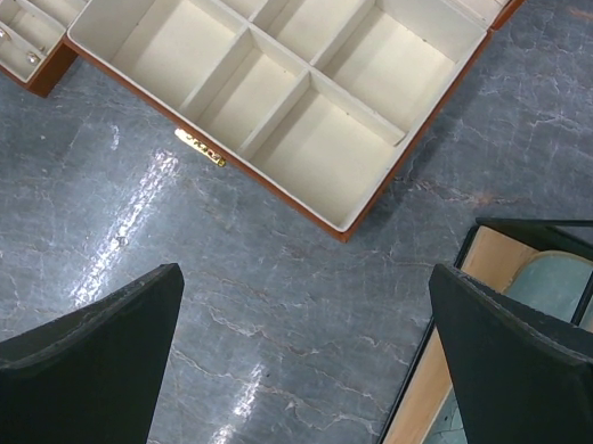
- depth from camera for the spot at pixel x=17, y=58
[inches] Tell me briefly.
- Approximately 13.4 in.
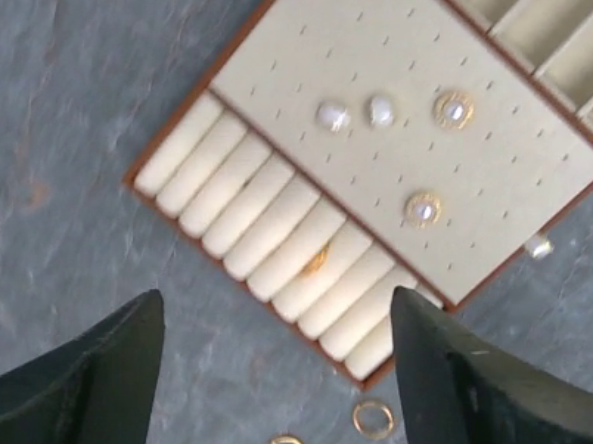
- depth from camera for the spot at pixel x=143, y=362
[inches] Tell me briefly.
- Approximately 5.0 in.
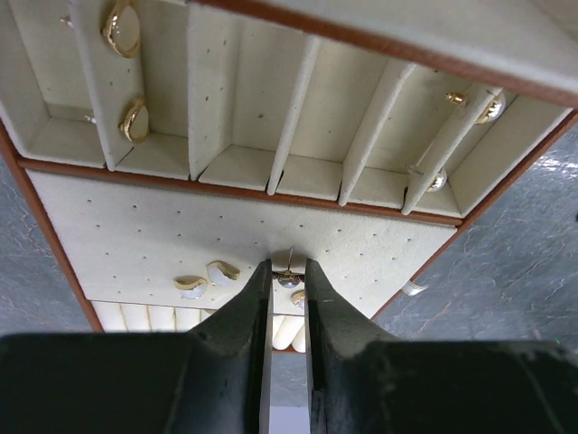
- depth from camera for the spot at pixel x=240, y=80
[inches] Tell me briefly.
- Approximately 4.1 in.
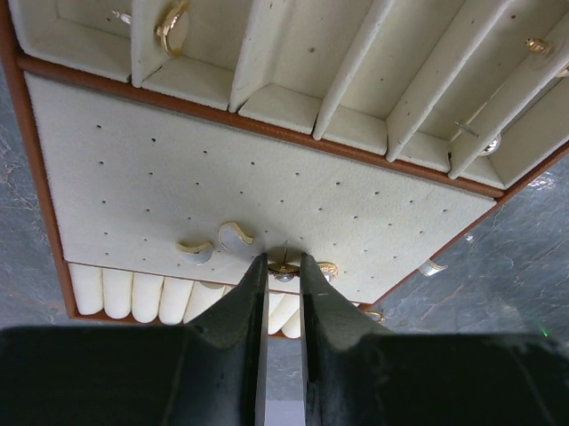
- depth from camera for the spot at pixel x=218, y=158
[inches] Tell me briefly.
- Approximately 4.1 in.
